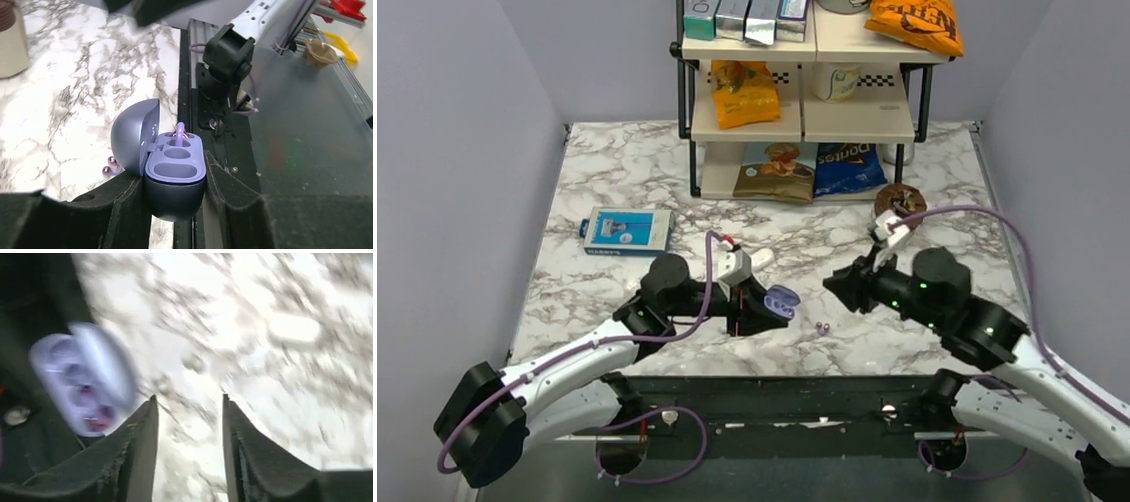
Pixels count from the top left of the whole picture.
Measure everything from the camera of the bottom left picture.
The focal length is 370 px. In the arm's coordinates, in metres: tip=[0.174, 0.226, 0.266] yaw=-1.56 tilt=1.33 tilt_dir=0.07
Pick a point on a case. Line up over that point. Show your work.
Case: at (83, 376)
Where the gripper would land: (257, 486)
Offset right in the image ≈ -0.068 m
Offset up in the image ≈ 0.033 m
Image right, in the arm's axes = (cos(yaw), sin(yaw)) = (cos(-1.56), sin(-1.56)) = (0.011, -1.000)
Image up, in the arm's axes = (-sin(yaw), cos(yaw)) = (1.000, 0.011)
Move = offset right × image right + offset up × image up = -0.068 × (0.011, -1.000) + 0.033 × (1.000, 0.011) = (0.032, 0.068) m
Target = tip + move = (0.174, 0.226) + (0.032, 0.068) = (0.206, 0.294) m
Distance to move = √(0.032² + 0.068²) = 0.075 m
Lined up before the move (within 0.02 m)? 0.075 ≥ 0.02, so no
